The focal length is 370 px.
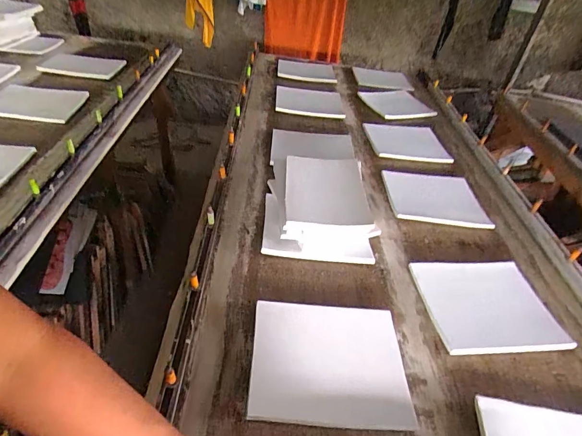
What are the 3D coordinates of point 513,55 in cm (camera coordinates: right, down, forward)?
(126.3, -92.3, 210.8)

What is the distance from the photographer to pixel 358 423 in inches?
23.22

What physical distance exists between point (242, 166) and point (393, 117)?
635 millimetres

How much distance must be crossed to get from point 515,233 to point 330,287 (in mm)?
533

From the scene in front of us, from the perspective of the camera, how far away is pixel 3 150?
99.2cm

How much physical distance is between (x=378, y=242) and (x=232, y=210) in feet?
1.240

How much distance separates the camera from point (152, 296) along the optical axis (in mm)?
1545

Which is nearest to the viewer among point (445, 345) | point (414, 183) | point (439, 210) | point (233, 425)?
point (233, 425)

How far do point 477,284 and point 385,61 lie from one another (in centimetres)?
170.6

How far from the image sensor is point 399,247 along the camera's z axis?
2.954ft

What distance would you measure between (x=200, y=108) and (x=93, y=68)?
1248 millimetres

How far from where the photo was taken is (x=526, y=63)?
212.8 centimetres

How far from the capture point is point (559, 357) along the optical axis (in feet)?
2.322

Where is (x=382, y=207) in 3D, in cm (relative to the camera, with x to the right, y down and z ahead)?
(24.9, -2.9, 100.4)

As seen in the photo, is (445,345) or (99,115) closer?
(445,345)

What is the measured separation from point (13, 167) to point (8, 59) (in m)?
0.552

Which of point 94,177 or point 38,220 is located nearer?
point 38,220

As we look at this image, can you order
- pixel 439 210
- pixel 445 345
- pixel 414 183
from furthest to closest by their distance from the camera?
pixel 414 183 → pixel 439 210 → pixel 445 345

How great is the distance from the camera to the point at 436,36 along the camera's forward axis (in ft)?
6.692

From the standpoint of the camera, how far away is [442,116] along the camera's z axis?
4.571 ft

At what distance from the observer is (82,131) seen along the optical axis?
1081 mm

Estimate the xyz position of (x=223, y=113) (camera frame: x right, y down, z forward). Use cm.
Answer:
(-46.1, -71.7, 253.8)
